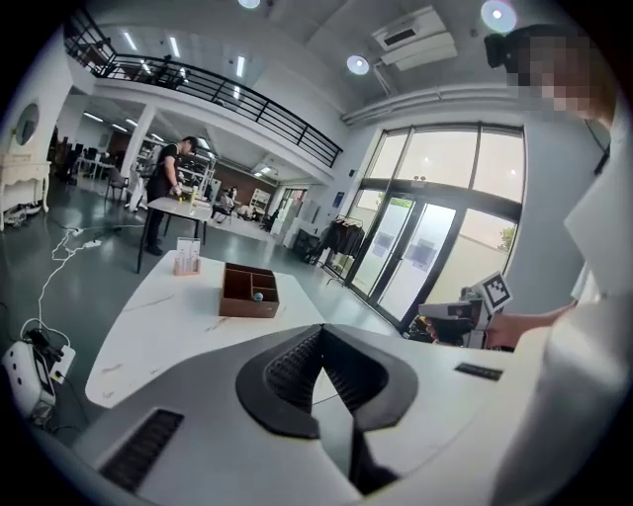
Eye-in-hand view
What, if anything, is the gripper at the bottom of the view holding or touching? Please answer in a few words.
Nothing; its jaws appear empty.
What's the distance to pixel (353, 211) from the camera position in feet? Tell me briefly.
Close to 12.7 feet.
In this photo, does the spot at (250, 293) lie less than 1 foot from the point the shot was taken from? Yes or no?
no
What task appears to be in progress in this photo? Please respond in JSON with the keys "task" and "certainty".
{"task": "handling small items on a white tabletop, possibly placing them into or taking them out of a container", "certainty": "low"}
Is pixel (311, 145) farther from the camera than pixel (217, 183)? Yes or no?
no
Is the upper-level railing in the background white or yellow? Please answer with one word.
Black
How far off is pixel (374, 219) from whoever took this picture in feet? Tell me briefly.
10.6 feet.
